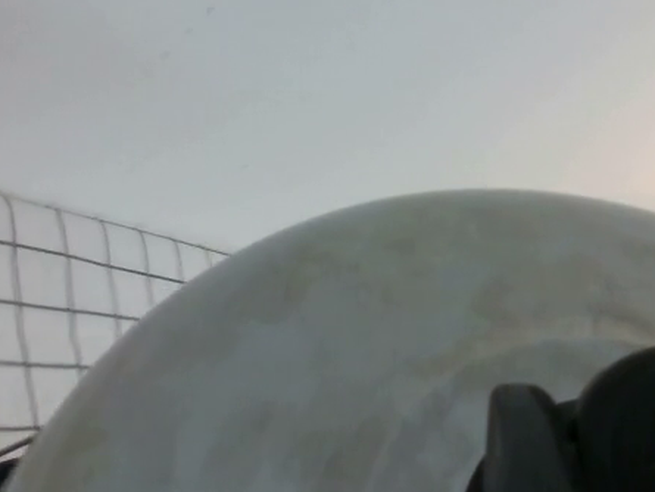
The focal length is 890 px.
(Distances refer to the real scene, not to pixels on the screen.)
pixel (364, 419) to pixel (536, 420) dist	5.5 cm.
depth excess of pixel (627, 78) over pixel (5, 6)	32.4 cm.
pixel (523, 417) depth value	10.1 cm.
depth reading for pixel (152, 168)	58.6 cm.
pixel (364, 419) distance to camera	15.0 cm.
